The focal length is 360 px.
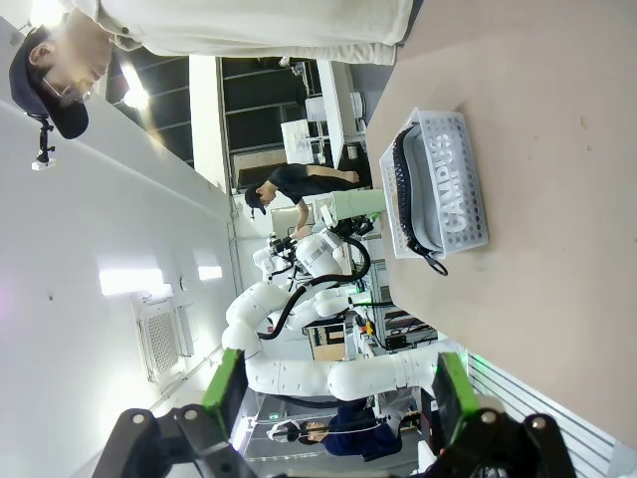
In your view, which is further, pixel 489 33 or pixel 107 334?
pixel 107 334

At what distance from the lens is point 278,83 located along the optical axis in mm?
5426

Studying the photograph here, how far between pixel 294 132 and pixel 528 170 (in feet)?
15.156

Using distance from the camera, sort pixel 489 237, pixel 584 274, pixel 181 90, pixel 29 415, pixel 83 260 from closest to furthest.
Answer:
pixel 584 274
pixel 489 237
pixel 29 415
pixel 83 260
pixel 181 90

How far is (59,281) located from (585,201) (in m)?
3.005

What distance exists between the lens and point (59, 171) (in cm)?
242.5

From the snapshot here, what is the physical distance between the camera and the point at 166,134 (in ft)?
17.572

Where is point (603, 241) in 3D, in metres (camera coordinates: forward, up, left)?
(0.266, 0.008, -0.275)

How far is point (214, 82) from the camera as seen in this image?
5.173 m

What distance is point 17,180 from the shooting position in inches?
76.66

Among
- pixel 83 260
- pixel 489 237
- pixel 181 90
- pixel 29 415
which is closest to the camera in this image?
pixel 489 237

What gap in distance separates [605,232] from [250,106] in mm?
5918

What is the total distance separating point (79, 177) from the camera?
2.664 m

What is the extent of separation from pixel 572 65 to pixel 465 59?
0.261 metres

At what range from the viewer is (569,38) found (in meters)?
0.223

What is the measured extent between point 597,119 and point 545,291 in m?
0.244

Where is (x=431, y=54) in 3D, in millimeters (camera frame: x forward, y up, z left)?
(592, 369, -223)

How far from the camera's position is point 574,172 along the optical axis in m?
0.288

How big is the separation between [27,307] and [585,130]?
2.810 meters

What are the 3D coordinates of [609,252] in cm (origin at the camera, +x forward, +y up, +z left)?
(26.0, -0.2, -27.9)

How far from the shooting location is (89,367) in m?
2.430

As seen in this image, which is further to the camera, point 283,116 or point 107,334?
point 283,116

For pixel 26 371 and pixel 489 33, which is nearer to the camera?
pixel 489 33
